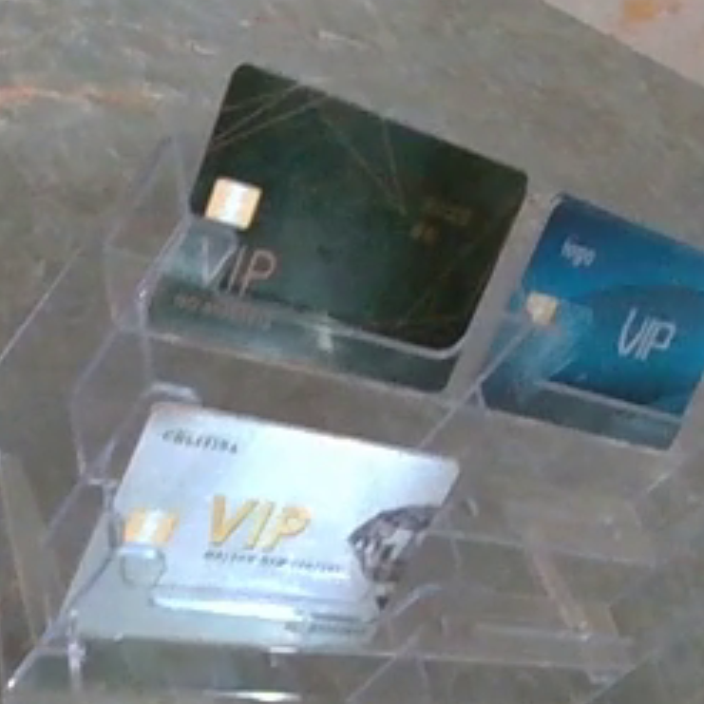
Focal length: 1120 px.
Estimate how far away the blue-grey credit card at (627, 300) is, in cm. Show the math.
Real size ≈ 5.5 cm
Edge pixels: (576, 425), (655, 233)
Apparent size = sqrt((655 - 576)^2 + (425 - 233)^2) = 208 px
Depth = focal length * real size / apparent size = 1120 * 5.5 / 208 = 29.6 cm
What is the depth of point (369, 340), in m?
0.259
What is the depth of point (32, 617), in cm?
24.3
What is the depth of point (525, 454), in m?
0.304
